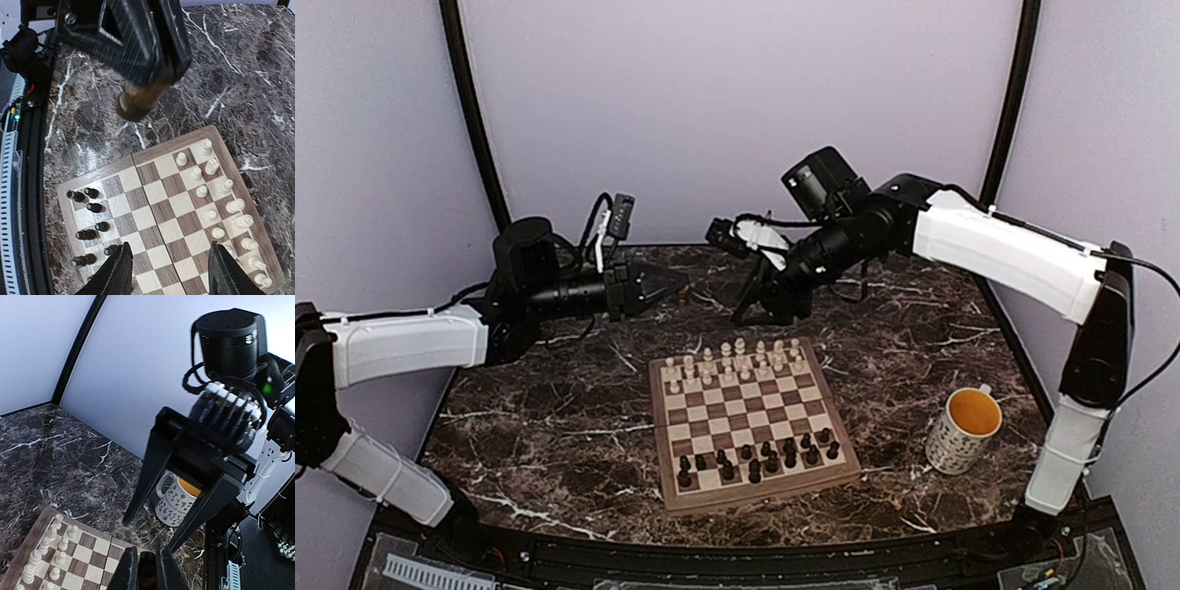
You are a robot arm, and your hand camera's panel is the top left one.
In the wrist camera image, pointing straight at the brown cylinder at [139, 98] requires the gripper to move up.
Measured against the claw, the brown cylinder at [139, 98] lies left.
